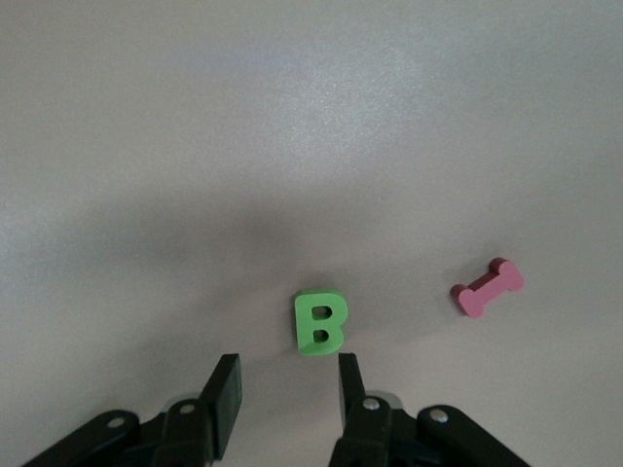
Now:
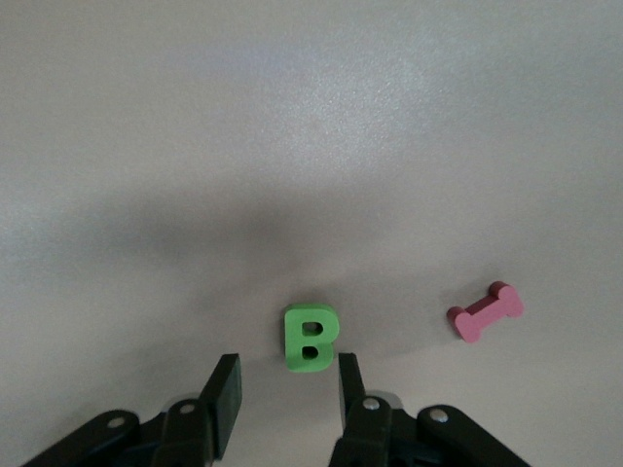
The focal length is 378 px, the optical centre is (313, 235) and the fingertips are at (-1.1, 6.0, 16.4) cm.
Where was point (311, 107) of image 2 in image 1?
[309, 99]
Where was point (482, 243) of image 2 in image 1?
[480, 222]
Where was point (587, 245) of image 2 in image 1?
[582, 218]
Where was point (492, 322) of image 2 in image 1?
[494, 297]
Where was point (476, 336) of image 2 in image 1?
[479, 311]
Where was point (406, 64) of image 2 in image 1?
[398, 53]
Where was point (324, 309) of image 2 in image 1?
[332, 293]
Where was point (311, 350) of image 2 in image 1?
[322, 333]
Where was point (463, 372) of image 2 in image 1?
[469, 347]
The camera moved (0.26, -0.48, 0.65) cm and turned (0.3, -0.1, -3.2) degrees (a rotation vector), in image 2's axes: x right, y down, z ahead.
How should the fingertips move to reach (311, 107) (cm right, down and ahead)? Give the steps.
Match in image 1: (309, 99)
Lens distortion: small
Without the rotation = (309, 99) rotated by (-0.3, 0.1, 3.2) degrees = (317, 101)
Disparity in x = 317 − 311 = 6 px, too small to triangulate
Estimated depth ≈ 15.9 cm
Right of the camera = (x − centre x) × depth / focal length = (311 − 313) × 15.9 / 378 = -0.1 cm
Down from the camera = (y − centre y) × depth / focal length = (107 − 235) × 15.9 / 378 = -5.4 cm
From the fingertips = (right, down, depth) − fingertips = (-0.1, -5.4, 15.9) − (-1.1, 6.0, 16.4) = (1.0, -11.4, -0.5) cm
Would the fingertips close on that exact spot? no
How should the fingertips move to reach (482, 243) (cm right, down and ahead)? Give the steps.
Match in image 1: (480, 222)
Lens distortion: small
Without the rotation = (480, 222) rotated by (-0.3, 0.1, 3.2) degrees = (481, 233)
Disparity in y = 233 − 243 = -10 px
Pixels from centre = 233 − 235 = -2 px
Depth = (focal length × move down − pixels from centre × move ahead) / disparity = (378 × (-0.48) − (-2) × 0.65) / (-10) = (-181.44 − (-1.3)) / (-10) = -180.14 / (-10) = 18.0 cm
Right of the camera = (x − centre x) × depth / focal length = (482 − 313) × 18.0 / 378 = 8.0 cm
Down from the camera = (y − centre y) × depth / focal length = (243 − 235) × 18.0 / 378 = 0.4 cm
From the fingertips = (right, down, depth) − fingertips = (8.0, 0.4, 18.0) − (-1.1, 6.0, 16.4) = (9.1, -5.6, 1.6) cm
Would the fingertips close on that exact spot? no
